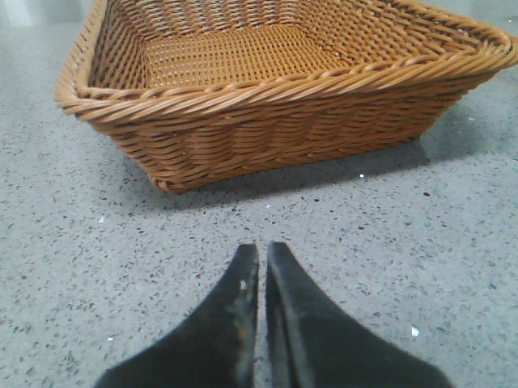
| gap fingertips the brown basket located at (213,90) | 9.3 centimetres. |
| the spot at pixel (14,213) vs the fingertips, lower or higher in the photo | Higher. |
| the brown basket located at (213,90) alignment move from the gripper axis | Left by 1.9 centimetres and up by 4.6 centimetres. |
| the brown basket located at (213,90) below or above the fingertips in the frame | Above. |
